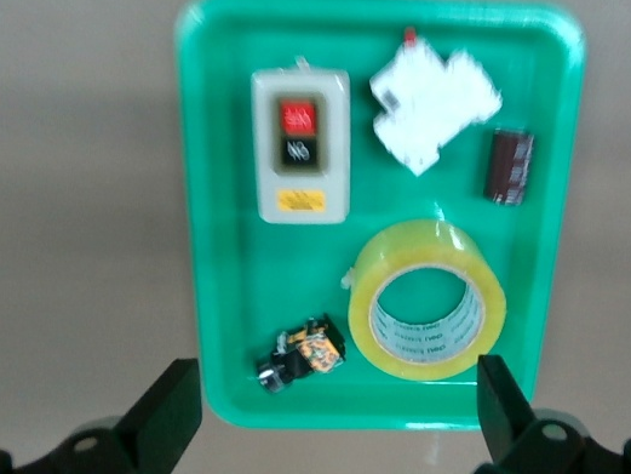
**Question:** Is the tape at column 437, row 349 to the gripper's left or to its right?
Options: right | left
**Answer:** right

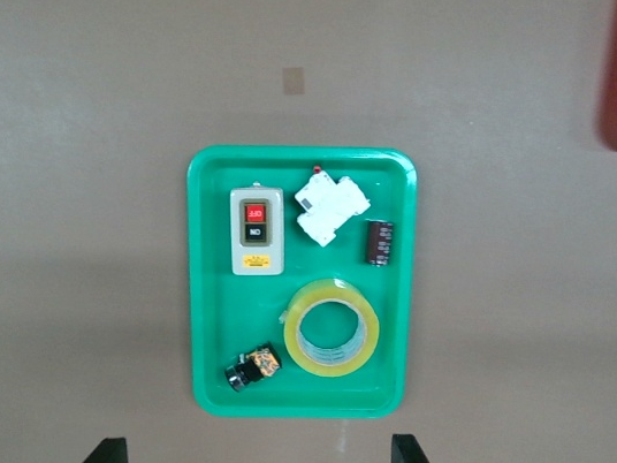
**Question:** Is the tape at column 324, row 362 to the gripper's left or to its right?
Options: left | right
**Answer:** right

